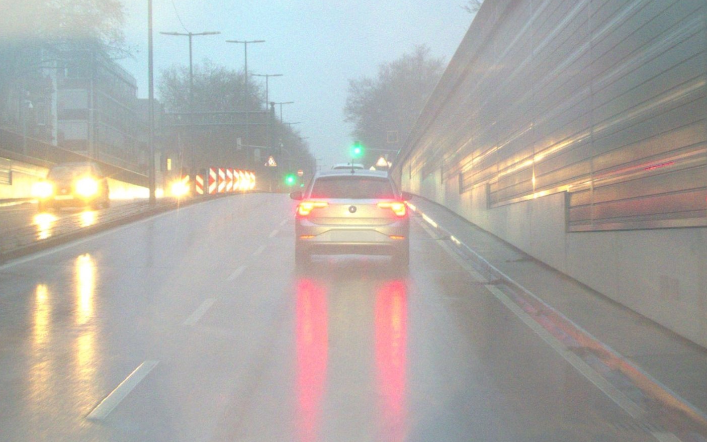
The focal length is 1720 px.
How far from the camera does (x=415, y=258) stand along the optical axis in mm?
24492

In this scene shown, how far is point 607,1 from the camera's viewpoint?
18.5 metres

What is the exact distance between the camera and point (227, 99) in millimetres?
66615

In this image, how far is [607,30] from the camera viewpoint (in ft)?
60.9

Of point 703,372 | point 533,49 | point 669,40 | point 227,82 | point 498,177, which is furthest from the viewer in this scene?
point 227,82

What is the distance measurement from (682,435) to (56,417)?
151 inches

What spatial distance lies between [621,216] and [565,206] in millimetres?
4509

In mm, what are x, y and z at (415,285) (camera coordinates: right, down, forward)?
(880, 902, 24407)

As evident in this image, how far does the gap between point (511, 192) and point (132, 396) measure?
65.6 ft

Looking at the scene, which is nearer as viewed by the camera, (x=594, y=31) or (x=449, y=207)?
(x=594, y=31)

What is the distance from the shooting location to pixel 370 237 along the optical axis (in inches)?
956

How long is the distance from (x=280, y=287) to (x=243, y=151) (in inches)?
2056

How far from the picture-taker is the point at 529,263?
967 inches

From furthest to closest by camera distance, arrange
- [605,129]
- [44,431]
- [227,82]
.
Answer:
[227,82] > [605,129] > [44,431]

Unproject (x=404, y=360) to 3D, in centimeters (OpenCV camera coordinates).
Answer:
(71, 195, 2437)

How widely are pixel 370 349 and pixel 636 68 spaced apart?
29.0ft

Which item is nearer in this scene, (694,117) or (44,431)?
(44,431)

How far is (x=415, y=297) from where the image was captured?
24.4 metres

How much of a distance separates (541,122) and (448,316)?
3.31 meters

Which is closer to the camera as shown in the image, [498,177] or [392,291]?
[392,291]

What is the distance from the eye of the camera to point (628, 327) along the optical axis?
50.1 feet

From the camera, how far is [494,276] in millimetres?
24211

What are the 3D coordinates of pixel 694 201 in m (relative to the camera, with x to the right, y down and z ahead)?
(2.68, -0.15, 13.56)
